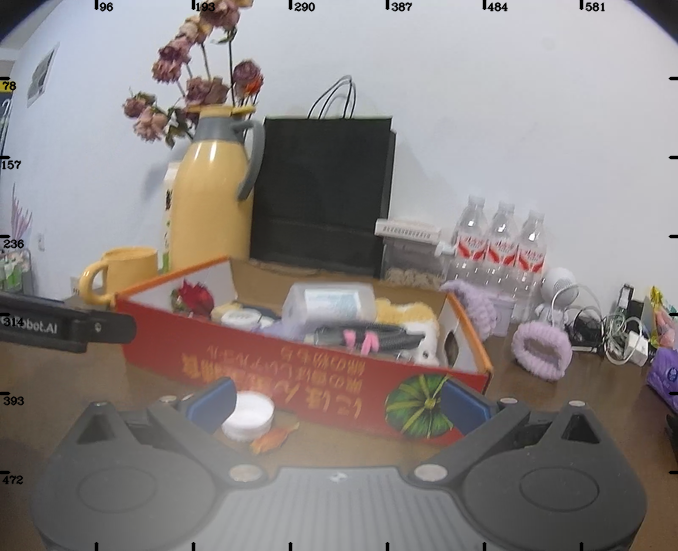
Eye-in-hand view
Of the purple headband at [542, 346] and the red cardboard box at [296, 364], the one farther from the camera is the purple headband.
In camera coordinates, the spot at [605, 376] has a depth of 14 inches.
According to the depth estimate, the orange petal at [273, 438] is 8 inches from the camera.
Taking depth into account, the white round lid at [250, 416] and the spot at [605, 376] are 20 inches apart.
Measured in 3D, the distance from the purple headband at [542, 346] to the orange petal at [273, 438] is 13 inches.
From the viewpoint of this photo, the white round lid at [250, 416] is 8 inches away.
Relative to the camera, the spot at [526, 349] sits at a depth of 14 inches.
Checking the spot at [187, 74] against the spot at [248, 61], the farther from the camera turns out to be the spot at [187, 74].
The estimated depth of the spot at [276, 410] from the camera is 9 inches.
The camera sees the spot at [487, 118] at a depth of 20 inches.
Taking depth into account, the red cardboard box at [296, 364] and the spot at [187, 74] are 34 inches apart.
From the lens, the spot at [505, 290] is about 21 inches away.
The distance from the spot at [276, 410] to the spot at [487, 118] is 25 inches.
